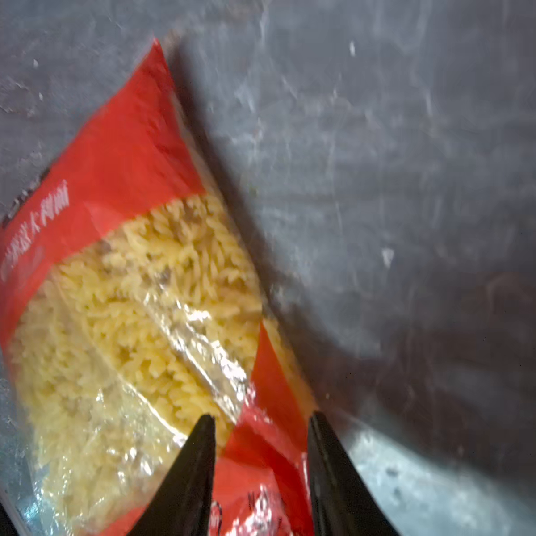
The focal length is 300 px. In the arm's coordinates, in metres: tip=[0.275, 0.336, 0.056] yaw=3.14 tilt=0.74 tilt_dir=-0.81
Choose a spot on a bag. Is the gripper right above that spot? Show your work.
Bag: at (120, 288)
Spot straight below the gripper: (273, 414)
Error right in the picture ≈ -0.064 m
Error up in the picture ≈ 0.041 m
Picture right, in the arm's axes = (cos(yaw), sin(yaw)) = (cos(3.14), sin(3.14)) = (-1.000, 0.002)
Picture up, in the arm's axes = (-sin(yaw), cos(yaw)) = (-0.002, -1.000)
Move = error right × picture right + error up × picture up = -0.064 × (-1.000, 0.002) + 0.041 × (-0.002, -1.000) = (0.064, -0.041) m
New position = tip + move = (0.275, 0.336) + (0.064, -0.041) = (0.339, 0.295) m
Distance to move = √(0.064² + (-0.041)²) = 0.076 m
Lined up (within 0.02 m)? 0.076 ≥ 0.02, so no
